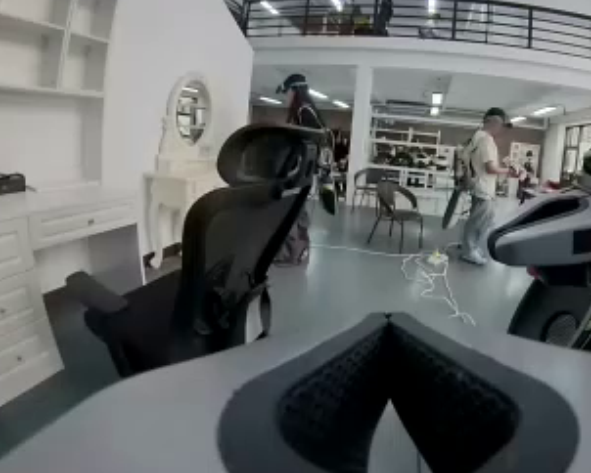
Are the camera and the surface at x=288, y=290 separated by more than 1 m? Yes.
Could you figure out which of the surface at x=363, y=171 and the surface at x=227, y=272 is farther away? The surface at x=363, y=171.
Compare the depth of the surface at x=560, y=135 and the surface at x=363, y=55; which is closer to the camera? The surface at x=363, y=55.
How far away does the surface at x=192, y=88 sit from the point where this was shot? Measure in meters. About 2.4 m.
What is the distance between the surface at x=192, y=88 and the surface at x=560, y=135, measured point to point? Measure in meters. About 7.8 m.
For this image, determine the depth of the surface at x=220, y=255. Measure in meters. About 0.8 m.
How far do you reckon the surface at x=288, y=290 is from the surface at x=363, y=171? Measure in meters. About 2.8 m.
